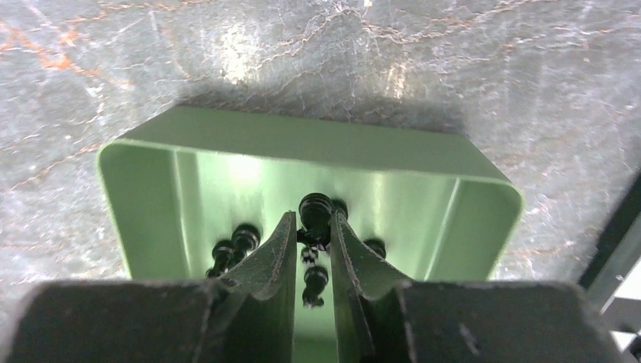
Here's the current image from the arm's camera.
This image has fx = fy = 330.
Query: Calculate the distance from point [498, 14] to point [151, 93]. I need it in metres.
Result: 0.184 metres
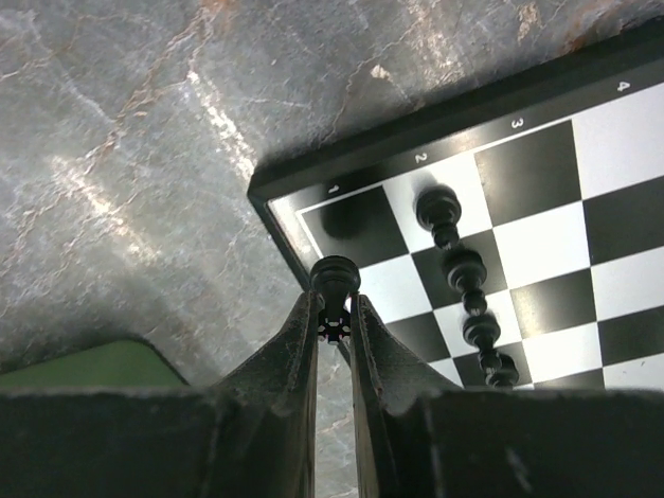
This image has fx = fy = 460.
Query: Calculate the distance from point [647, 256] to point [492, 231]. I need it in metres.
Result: 0.062 metres
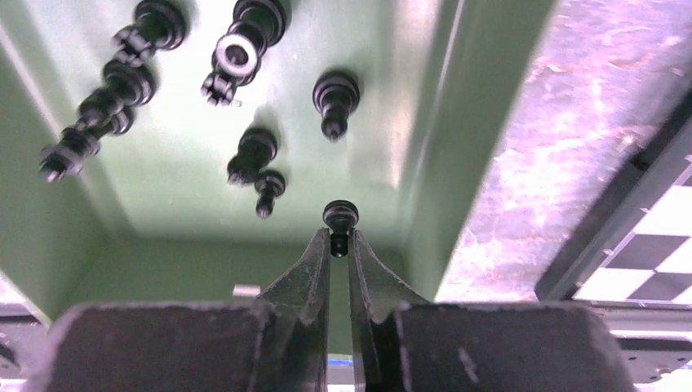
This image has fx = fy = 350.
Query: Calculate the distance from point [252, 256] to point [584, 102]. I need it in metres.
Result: 0.185 metres
